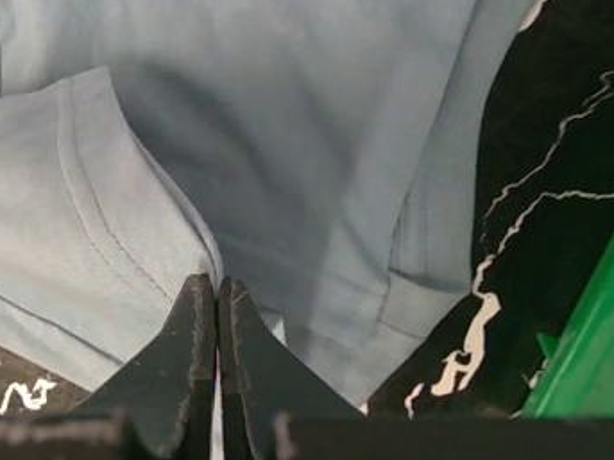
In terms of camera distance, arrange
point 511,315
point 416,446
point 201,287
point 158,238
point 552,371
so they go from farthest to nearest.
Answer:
point 511,315 > point 552,371 > point 158,238 > point 201,287 > point 416,446

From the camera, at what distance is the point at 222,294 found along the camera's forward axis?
13.3 cm

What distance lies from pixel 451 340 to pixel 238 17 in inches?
6.59

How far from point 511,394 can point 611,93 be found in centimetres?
13.1

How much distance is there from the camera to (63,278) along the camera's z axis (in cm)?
24.3

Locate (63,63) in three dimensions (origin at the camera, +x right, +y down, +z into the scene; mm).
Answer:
(-111, -76, 307)

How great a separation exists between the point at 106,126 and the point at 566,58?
0.588ft

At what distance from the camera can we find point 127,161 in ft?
0.771

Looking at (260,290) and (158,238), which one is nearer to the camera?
(158,238)

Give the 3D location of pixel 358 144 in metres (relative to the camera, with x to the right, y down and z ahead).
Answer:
(0.021, -0.036, 0.298)

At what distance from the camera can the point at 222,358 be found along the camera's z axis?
0.338ft

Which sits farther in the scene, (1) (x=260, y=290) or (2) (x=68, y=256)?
(1) (x=260, y=290)

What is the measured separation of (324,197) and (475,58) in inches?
3.26

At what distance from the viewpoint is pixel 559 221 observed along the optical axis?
0.297 metres

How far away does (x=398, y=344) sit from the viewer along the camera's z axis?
1.019ft

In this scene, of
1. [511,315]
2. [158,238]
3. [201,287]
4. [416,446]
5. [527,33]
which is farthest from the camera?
[511,315]

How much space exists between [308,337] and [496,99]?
0.128 metres

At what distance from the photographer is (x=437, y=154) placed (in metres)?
0.294

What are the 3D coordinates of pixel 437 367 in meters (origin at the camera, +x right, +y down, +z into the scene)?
(0.056, 0.060, 0.319)

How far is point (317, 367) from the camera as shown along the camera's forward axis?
1.048ft

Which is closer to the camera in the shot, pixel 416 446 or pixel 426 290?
pixel 416 446

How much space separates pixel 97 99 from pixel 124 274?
6.7 centimetres

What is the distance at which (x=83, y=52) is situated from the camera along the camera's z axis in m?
0.304
